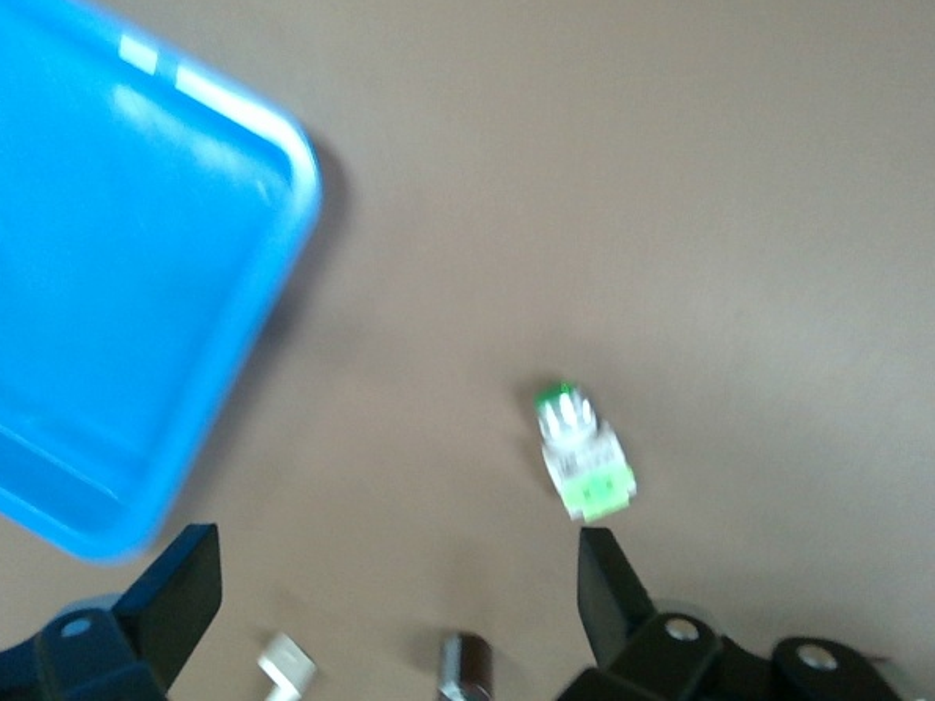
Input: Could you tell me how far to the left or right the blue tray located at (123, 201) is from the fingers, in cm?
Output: Left by 16.2 cm.
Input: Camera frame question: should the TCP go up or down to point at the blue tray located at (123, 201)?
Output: Up.
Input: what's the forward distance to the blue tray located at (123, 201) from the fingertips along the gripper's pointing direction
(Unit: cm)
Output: 17.8 cm.
